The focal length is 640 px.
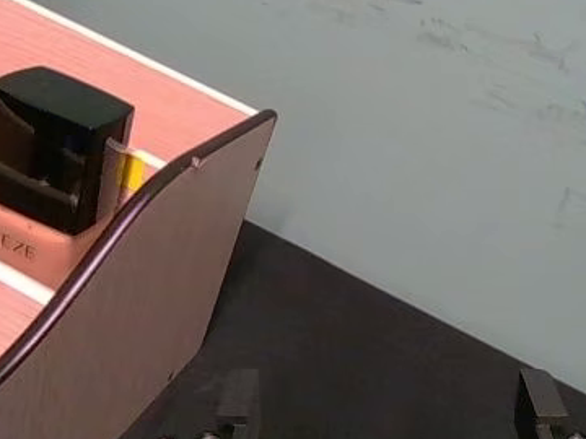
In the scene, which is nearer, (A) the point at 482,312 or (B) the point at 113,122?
(B) the point at 113,122

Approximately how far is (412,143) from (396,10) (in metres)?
0.084

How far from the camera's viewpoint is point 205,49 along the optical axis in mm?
438

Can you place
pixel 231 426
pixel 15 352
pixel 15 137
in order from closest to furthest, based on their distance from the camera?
pixel 231 426 < pixel 15 352 < pixel 15 137

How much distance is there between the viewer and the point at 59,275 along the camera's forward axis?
22.2 centimetres

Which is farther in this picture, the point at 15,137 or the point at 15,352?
the point at 15,137

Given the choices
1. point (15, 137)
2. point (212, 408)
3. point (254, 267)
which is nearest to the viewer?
point (15, 137)

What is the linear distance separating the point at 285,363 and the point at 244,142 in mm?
147

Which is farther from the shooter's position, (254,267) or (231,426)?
(254,267)

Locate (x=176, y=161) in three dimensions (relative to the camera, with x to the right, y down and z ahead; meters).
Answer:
(-0.037, -0.019, 0.212)

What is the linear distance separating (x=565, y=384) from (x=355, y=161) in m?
0.201

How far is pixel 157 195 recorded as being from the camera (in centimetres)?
20.1

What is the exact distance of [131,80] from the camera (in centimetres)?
28.5

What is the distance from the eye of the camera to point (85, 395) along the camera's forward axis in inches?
8.93

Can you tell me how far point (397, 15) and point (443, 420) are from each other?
0.236 metres

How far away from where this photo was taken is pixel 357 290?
0.424 metres

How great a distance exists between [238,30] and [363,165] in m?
0.122

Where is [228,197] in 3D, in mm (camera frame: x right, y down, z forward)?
(-26, -9, 265)

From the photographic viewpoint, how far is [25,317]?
0.195 m

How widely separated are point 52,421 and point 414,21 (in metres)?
0.286

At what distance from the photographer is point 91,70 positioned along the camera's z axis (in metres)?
0.291

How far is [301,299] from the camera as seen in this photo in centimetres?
39.9

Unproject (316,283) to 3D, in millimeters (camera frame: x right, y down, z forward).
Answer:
(16, 41, 418)
